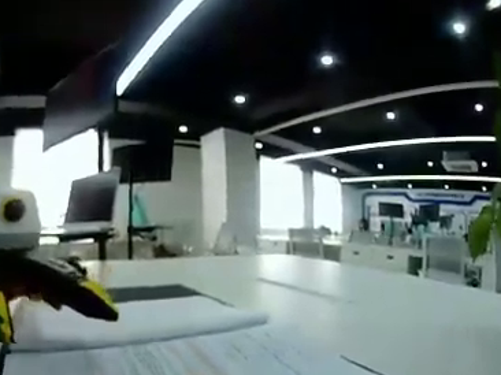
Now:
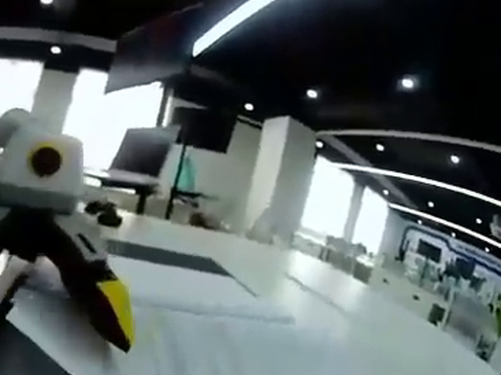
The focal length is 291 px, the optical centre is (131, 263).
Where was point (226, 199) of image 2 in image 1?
[182, 223]
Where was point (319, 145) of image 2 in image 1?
[259, 146]
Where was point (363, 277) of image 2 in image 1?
[333, 256]
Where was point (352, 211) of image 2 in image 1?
[307, 198]
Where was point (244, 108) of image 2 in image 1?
[179, 132]
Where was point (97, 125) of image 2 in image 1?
[44, 183]
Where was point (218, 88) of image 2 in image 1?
[149, 118]
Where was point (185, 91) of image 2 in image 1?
[119, 129]
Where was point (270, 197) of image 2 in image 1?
[224, 210]
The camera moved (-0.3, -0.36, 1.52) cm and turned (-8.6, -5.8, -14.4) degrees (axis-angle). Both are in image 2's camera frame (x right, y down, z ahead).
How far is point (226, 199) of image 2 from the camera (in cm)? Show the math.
In image 1: (182, 223)
Lens distortion: too large to triangulate
Depth by eye ≈ 487.9 cm
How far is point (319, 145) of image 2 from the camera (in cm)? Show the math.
In image 1: (259, 146)
Lens distortion: too large to triangulate
Depth by eye ≈ 436.0 cm
